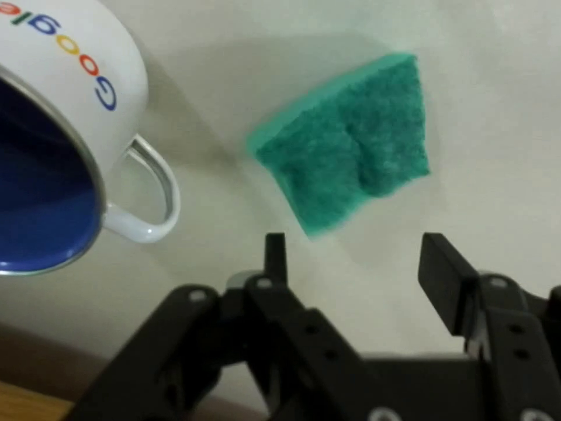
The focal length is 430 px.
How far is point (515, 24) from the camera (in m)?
0.188
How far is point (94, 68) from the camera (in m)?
0.153
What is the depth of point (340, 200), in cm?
24.3
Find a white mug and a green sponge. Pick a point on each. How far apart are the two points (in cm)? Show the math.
White mug: pixel (45, 51), depth ≈ 13.7 cm
Green sponge: pixel (339, 148), depth ≈ 22.0 cm
Gap across the image ≈ 10.8 cm
Depth gap = 22.0 - 13.7 = 8.3 cm
Straight-line distance = sqrt(gap across the image^2 + depth gap^2) = sqrt(10.8^2 + 8.3^2) = 13.6 cm
